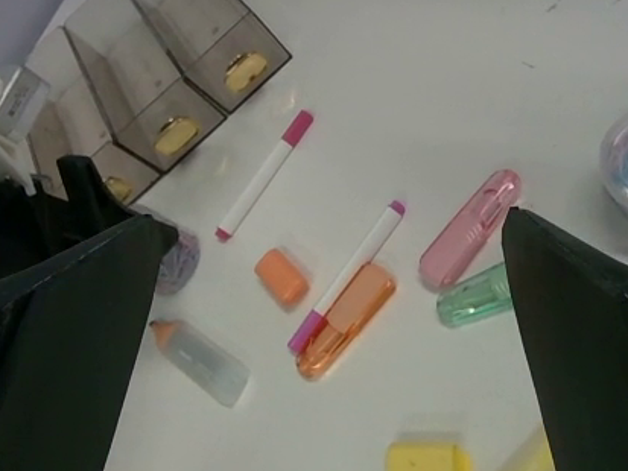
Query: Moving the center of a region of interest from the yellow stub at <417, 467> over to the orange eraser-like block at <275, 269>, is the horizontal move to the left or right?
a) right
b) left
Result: b
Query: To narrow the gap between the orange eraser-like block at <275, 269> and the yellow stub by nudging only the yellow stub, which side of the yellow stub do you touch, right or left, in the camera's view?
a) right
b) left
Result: a
